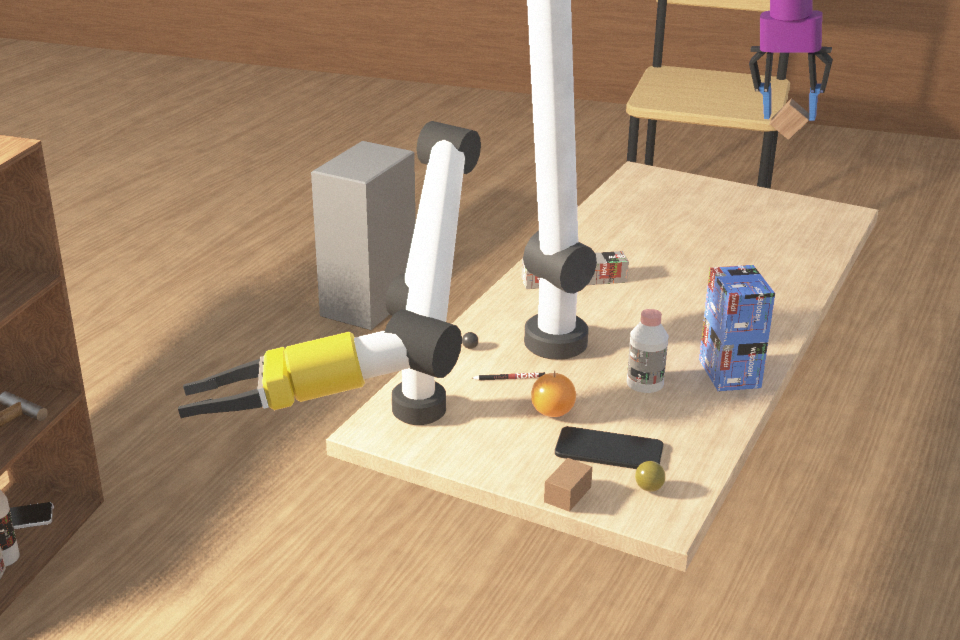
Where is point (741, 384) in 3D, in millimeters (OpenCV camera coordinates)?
(389, 96, 1828)

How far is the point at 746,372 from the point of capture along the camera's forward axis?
1.82m

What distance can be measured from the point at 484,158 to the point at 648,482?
2896 mm

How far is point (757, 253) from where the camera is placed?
2.23m

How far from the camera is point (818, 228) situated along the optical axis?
233.0cm

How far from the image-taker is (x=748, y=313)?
176.8 centimetres

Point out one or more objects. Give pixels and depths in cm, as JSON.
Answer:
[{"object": "block", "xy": [789, 119], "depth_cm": 210.4}, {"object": "bottle", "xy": [647, 353], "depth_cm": 179.0}]

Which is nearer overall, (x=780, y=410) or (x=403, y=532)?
(x=403, y=532)

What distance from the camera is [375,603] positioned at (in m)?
2.38

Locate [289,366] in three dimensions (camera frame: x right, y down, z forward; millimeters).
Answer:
(-200, 49, 1289)

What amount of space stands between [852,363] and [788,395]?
9.95 inches

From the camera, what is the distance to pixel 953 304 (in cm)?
346.3

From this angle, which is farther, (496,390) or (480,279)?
(480,279)

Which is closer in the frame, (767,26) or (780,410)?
(767,26)

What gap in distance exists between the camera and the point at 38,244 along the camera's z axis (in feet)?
7.69

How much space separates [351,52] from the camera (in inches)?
201.43

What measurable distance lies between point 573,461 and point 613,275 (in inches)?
22.77

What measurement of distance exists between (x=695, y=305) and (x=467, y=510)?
2.679ft
